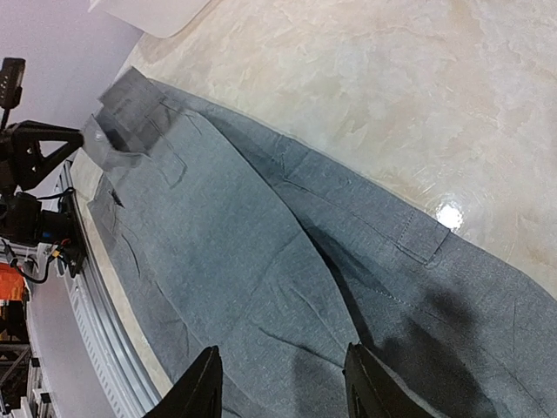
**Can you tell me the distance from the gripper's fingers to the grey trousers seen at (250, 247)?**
13.9 centimeters

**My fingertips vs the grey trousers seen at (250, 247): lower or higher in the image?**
lower

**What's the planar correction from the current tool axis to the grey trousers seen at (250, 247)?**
2.3 centimeters left; 3.6 centimeters down

